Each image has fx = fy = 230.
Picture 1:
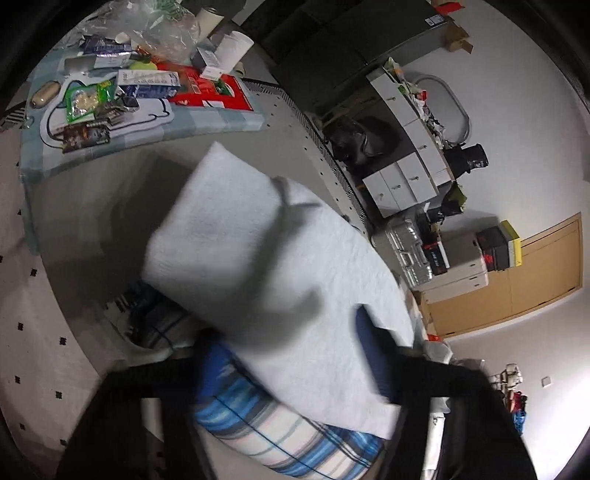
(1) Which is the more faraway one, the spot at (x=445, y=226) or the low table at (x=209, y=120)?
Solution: I'd go with the spot at (x=445, y=226).
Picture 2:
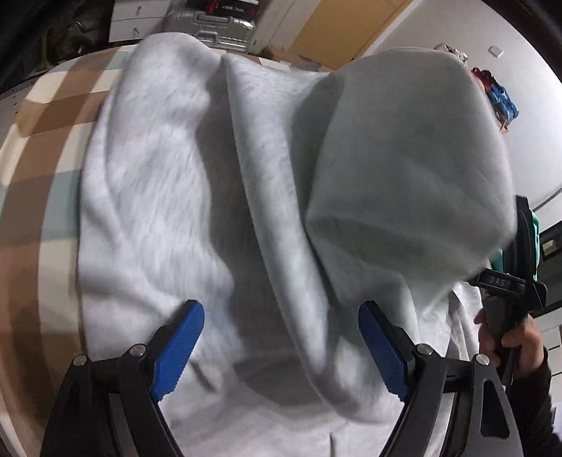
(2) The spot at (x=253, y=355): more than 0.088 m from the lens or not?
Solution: yes
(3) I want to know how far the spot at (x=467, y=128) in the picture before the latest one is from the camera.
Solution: That's 1.17 m.
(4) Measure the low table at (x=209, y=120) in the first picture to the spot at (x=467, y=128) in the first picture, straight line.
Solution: Looks like 1.85 m.
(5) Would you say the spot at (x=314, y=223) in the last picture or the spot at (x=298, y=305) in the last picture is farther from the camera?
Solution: My answer is the spot at (x=314, y=223) in the last picture.
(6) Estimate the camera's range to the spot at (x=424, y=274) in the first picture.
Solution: Approximately 1.30 m.
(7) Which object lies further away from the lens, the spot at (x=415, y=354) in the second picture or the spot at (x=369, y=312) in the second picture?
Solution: Looks like the spot at (x=369, y=312) in the second picture.
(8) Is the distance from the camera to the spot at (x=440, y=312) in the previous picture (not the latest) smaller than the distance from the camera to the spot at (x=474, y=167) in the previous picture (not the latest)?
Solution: no
